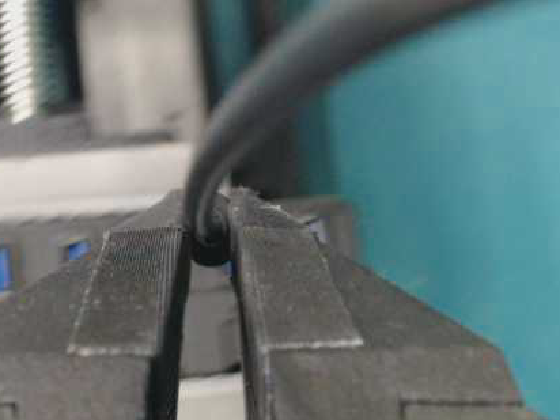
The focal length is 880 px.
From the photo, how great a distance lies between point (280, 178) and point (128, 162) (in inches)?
2.55

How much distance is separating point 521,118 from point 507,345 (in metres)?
0.079

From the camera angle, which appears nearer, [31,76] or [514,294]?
[31,76]

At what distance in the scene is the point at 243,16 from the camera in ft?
0.999

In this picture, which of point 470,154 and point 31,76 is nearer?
point 31,76

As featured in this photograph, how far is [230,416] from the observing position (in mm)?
229

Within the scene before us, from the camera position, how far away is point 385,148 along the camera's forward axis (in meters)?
0.306

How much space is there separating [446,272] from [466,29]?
8.6 cm

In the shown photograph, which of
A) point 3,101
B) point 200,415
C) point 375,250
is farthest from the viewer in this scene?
point 375,250

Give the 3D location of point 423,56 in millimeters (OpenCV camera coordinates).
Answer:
(50, -53, 313)

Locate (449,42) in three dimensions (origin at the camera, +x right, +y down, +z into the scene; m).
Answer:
(0.059, -0.058, 0.315)

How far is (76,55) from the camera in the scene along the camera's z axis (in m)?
0.271

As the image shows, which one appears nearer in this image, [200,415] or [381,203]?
[200,415]

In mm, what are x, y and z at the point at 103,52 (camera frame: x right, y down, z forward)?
(-53, -47, 263)

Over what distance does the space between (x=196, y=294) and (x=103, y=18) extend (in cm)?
9.1

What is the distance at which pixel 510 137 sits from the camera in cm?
31.4

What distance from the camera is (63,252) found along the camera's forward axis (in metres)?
0.227

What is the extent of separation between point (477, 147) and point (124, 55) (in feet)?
0.416

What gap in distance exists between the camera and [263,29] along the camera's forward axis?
0.967 ft

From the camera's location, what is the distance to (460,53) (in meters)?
0.315

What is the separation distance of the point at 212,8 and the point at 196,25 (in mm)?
33

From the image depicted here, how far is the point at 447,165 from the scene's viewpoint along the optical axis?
1.014 feet

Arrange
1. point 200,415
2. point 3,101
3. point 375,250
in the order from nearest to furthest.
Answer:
point 200,415
point 3,101
point 375,250
